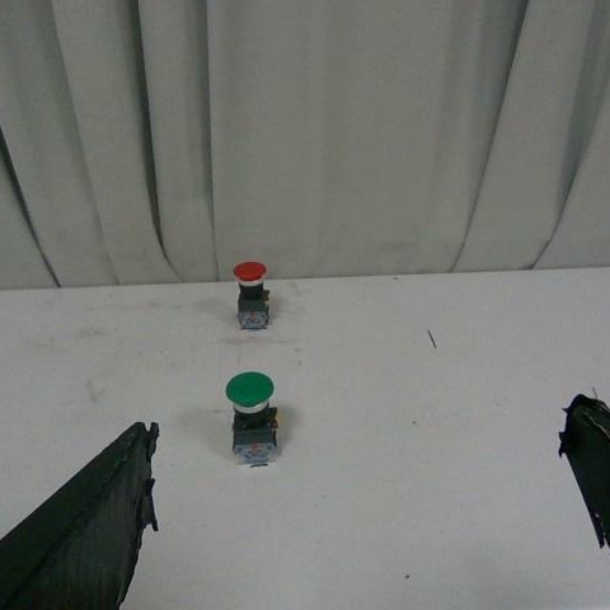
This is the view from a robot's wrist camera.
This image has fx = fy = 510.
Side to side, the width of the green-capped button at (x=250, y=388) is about 4 centimetres.
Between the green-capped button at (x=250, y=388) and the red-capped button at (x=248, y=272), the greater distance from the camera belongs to the red-capped button.
